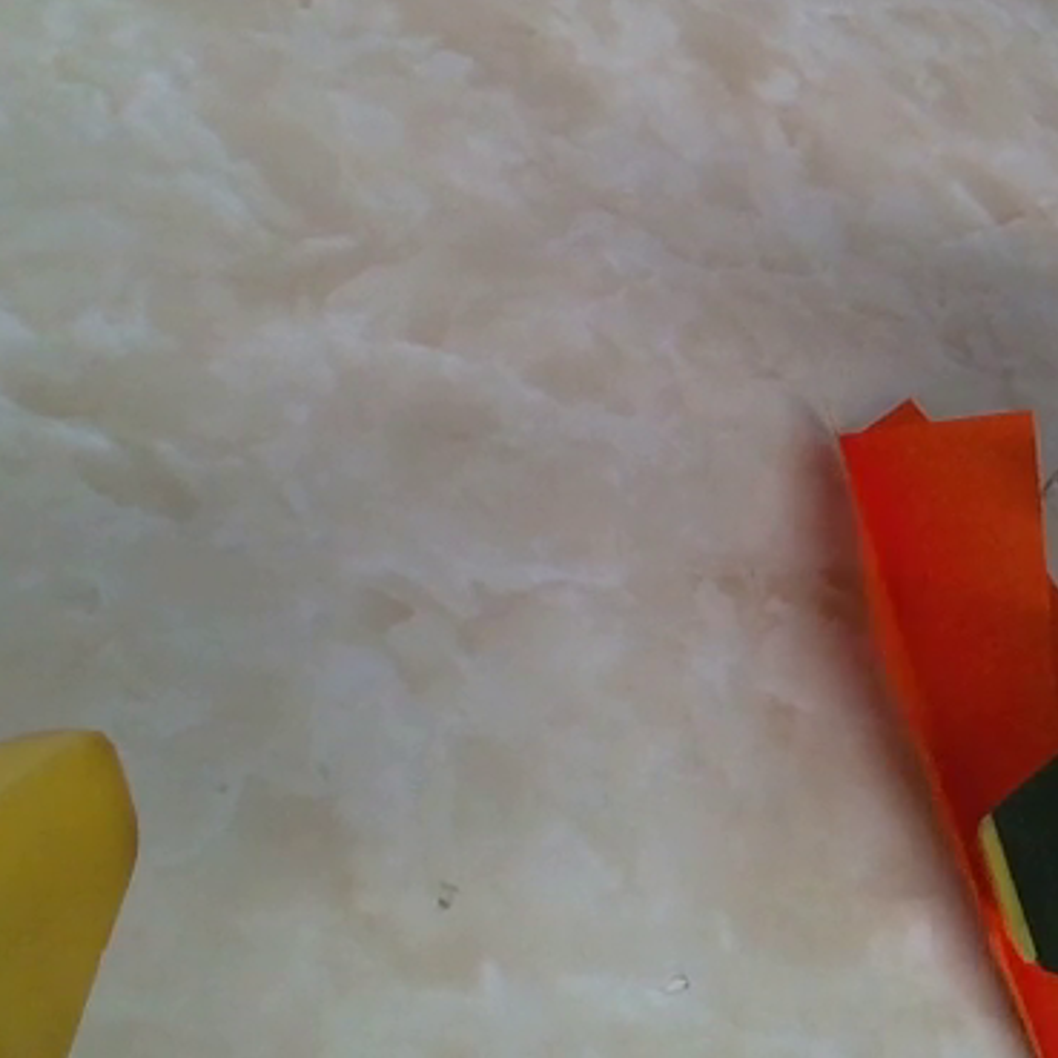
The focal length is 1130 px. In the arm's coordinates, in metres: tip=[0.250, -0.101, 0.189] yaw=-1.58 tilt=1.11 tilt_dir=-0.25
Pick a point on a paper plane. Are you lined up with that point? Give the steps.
Paper plane: at (956, 600)
Where the gripper would land if it went straight down: (305, 1003)
Offset right in the image: about 0.142 m
Offset up in the image: about 0.098 m
Image right, in the arm's axes = (cos(yaw), sin(yaw)) = (cos(-1.58), sin(-1.58)) = (-0.009, -1.000)
Image up, in the arm's axes = (-sin(yaw), cos(yaw)) = (1.000, -0.009)
Move = offset right * image right + offset up * image up = 0.142 * (-0.009, -1.000) + 0.098 * (1.000, -0.009) = (0.097, -0.143) m
Target = tip + move = (0.250, -0.101) + (0.097, -0.143) = (0.347, -0.244) m
Length of the move = sqrt(0.097^2 + (-0.143)^2) = 0.173 m
Lined up (within 0.02 m)? 0.173 >= 0.02, so no
